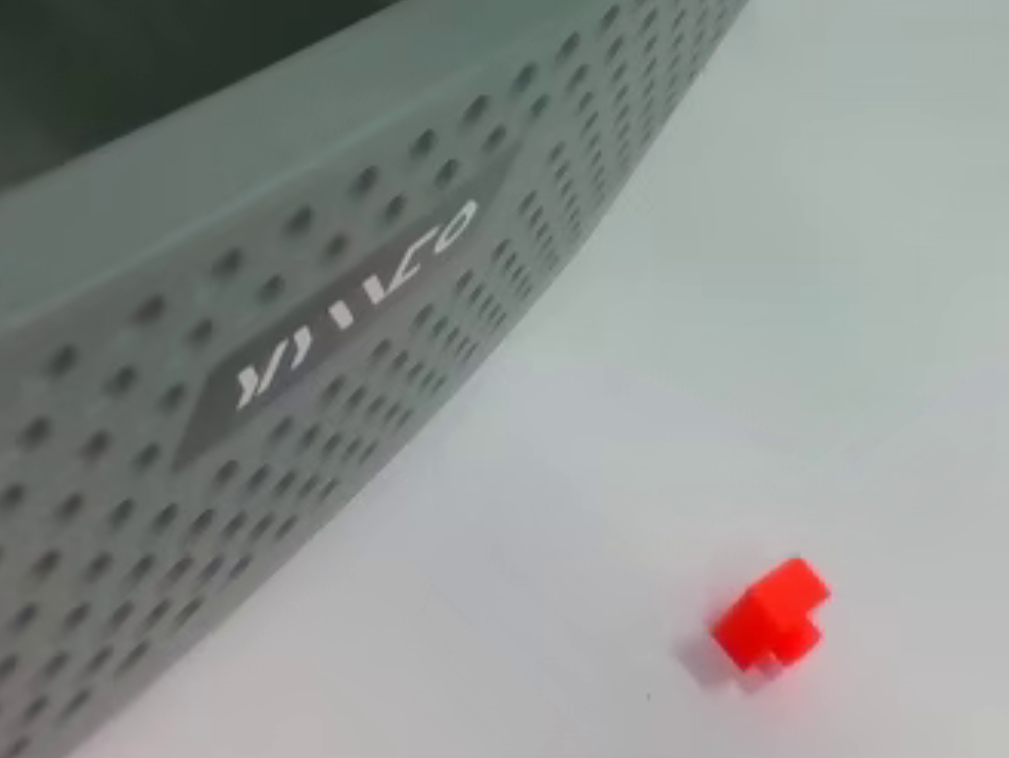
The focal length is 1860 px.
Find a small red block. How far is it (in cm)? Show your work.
Position in the image: (765, 630)
Edges: (735, 661), (821, 582)
Size in pixels = √((821 − 735)² + (661 − 582)²) = 117 px
True size ≈ 2.1 cm
Depth = focal length × true size / size in pixels = 1860 × 2.1 / 117 = 33.4 cm
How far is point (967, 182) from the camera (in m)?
0.478
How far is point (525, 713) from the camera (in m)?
0.311
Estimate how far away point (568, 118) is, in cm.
24.7
